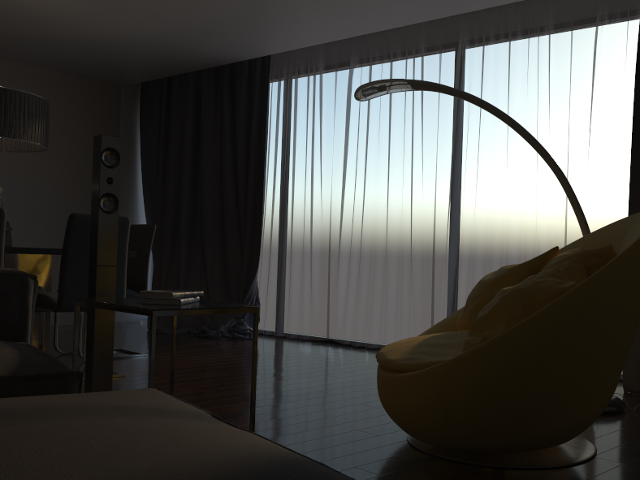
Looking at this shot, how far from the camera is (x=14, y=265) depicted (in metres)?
4.84

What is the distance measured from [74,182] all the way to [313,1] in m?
3.66

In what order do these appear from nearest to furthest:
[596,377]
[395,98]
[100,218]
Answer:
1. [596,377]
2. [100,218]
3. [395,98]

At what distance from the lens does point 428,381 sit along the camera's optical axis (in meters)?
2.40

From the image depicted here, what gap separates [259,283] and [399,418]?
4378 mm

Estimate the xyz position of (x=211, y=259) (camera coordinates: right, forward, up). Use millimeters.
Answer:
(-1050, 7108, -192)

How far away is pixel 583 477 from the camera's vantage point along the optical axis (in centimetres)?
247

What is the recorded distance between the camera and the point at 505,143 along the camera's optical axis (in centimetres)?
527

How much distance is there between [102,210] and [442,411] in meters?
1.78

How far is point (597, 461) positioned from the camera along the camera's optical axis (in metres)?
2.68

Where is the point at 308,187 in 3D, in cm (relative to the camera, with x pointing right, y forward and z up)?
(-10, 654, 48)

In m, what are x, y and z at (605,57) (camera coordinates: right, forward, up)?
(1.95, 4.75, 1.25)

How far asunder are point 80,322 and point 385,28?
303 cm

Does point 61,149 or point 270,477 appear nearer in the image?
point 270,477

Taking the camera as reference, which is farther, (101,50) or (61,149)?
(61,149)

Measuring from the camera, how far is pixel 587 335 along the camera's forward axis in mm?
2273

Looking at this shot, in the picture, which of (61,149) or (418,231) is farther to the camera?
(61,149)

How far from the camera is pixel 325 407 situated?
143 inches

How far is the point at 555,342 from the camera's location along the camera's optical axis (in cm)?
224

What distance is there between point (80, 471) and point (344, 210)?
5154 mm

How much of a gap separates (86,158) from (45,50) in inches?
50.6

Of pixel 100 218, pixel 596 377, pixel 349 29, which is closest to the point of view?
pixel 596 377

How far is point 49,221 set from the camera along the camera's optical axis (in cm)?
727
